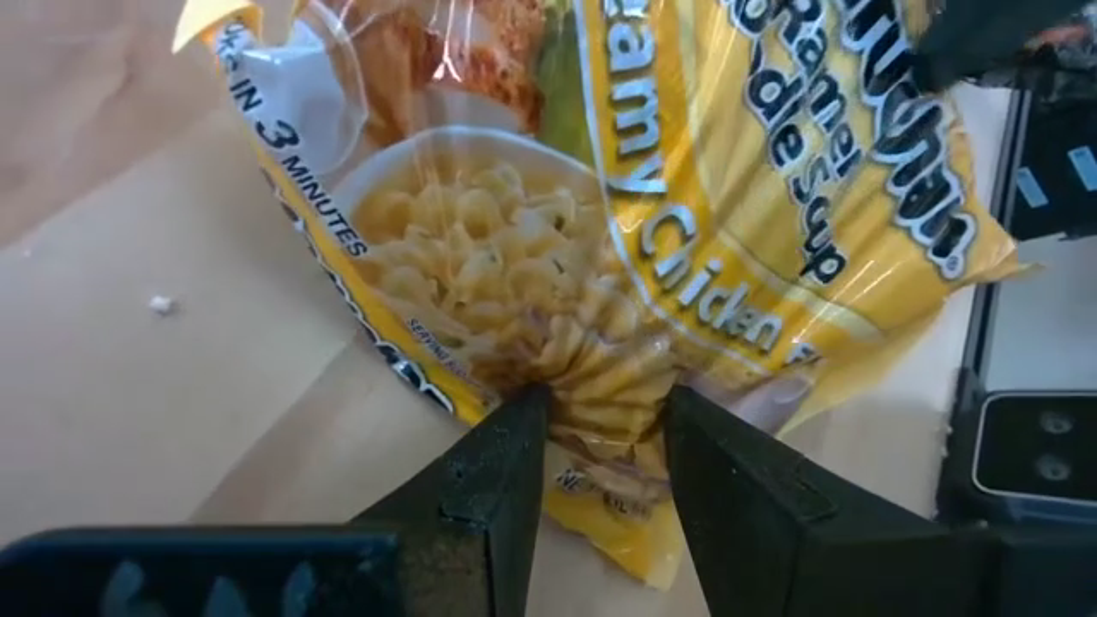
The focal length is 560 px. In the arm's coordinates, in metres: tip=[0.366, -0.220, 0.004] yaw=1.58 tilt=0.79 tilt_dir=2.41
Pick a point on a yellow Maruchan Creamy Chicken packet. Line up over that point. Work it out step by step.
Yellow Maruchan Creamy Chicken packet: pixel (626, 194)
Where the gripper would land: (604, 410)
Gap right in the image ≈ -0.014 m, ignoring height (the point only appears right of the landing spot because of the viewpoint)
Gap up in the image ≈ 0.032 m
Image right, in the arm's axes = (cos(yaw), sin(yaw)) = (cos(1.58), sin(1.58)) = (-0.009, 1.000)
Image up, in the arm's axes = (-sin(yaw), cos(yaw)) = (-1.000, -0.009)
Move = gap right × image right + gap up × image up = -0.014 × (-0.009, 1.000) + 0.032 × (-1.000, -0.009) = (-0.032, -0.014) m
Target = tip + move = (0.366, -0.220) + (-0.032, -0.014) = (0.334, -0.234) m
Length of the move = √((-0.032)² + (-0.014)²) = 0.035 m
Lined up before the move (within 0.02 m)? 0.035 ≥ 0.02, so no
